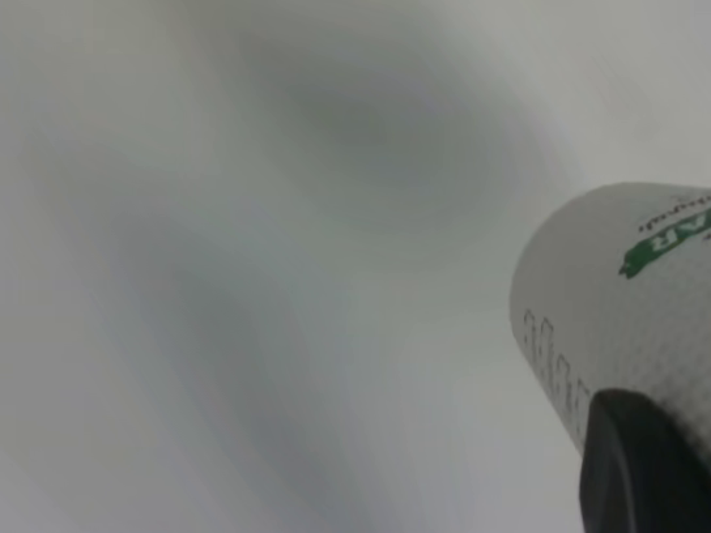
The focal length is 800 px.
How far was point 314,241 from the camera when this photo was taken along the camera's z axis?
357 millimetres

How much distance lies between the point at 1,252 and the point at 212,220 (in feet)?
0.32

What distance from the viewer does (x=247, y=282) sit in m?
0.36

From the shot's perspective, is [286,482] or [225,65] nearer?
[225,65]

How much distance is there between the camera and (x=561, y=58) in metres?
0.34

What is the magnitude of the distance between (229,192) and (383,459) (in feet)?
0.47

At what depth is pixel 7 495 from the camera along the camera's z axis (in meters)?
0.39

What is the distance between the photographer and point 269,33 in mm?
337

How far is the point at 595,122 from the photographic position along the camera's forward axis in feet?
1.13

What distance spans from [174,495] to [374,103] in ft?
0.68

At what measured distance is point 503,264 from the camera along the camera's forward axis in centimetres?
35.9

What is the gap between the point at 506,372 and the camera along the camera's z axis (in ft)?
1.21

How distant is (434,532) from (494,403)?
7.1 cm

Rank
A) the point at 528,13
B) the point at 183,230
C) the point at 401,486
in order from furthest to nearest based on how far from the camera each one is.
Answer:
the point at 401,486, the point at 183,230, the point at 528,13

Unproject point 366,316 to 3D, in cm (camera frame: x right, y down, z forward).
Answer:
(0.5, 2.3, 36.5)

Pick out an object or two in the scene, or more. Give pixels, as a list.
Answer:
- cup [650, 297]

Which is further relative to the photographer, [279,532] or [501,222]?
[279,532]

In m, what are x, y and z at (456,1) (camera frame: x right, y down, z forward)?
(0.042, -0.109, 0.333)
